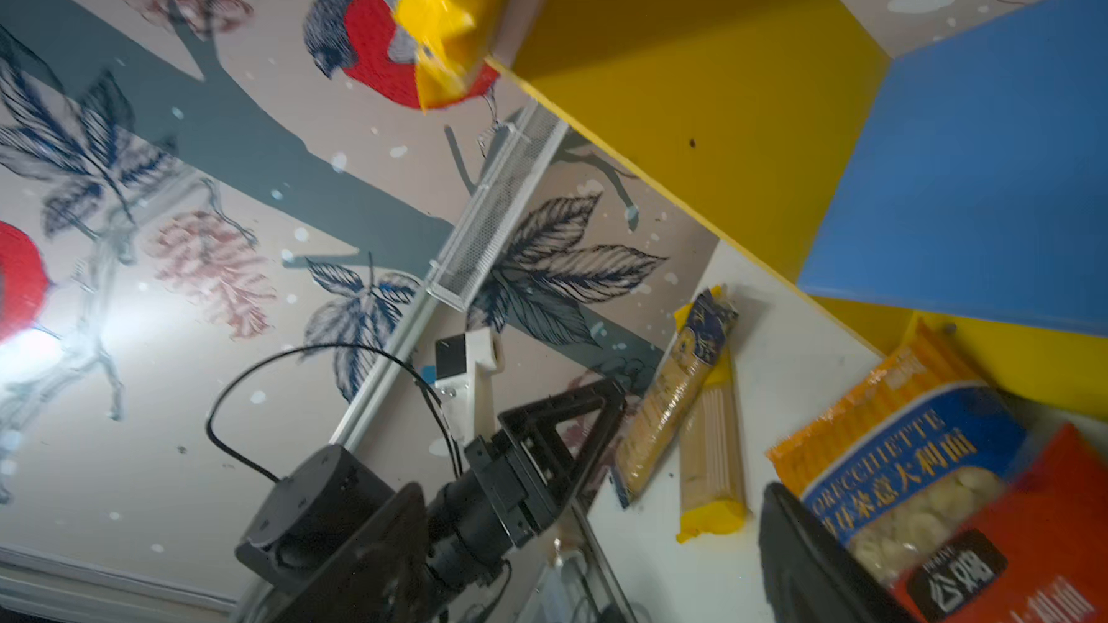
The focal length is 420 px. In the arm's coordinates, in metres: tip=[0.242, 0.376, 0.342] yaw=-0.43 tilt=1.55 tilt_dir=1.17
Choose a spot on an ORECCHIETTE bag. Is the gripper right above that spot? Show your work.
ORECCHIETTE bag: pixel (897, 464)
Going straight down, the gripper lands: below the picture
Gap right in the picture ≈ -0.001 m
Gap up in the picture ≈ 0.129 m
Picture right, in the arm's axes = (cos(yaw), sin(yaw)) = (cos(-0.43), sin(-0.43)) = (0.909, -0.417)
Picture up, in the arm's axes = (-sin(yaw), cos(yaw)) = (0.417, 0.909)
Move = gap right × picture right + gap up × picture up = -0.001 × (0.909, -0.417) + 0.129 × (0.417, 0.909) = (0.053, 0.118) m
Goal = tip + move = (0.242, 0.376) + (0.053, 0.118) = (0.295, 0.494) m
Distance to move = √(0.053² + 0.118²) = 0.129 m
Lined up (within 0.02 m)? 0.129 ≥ 0.02, so no
